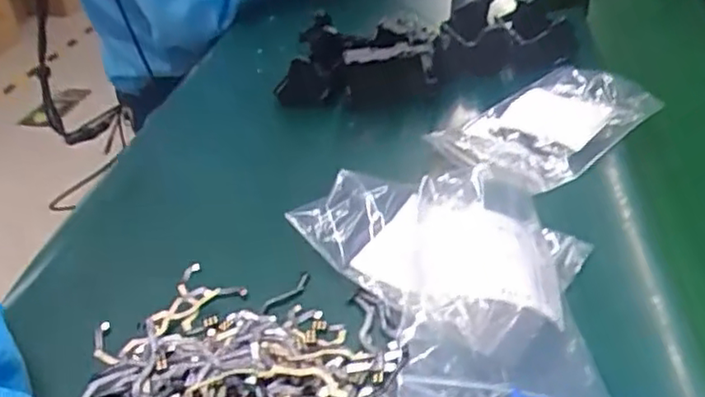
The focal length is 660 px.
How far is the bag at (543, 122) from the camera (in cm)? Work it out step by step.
Opposite edges: (425, 137), (662, 103)
Real span ≈ 17.1 cm
Apparent span = sqrt((662 - 425)^2 + (137 - 103)^2) = 239 px
Distance from the camera = focal length * real span / apparent span = 660 * 17.1 / 239 = 47.2 cm
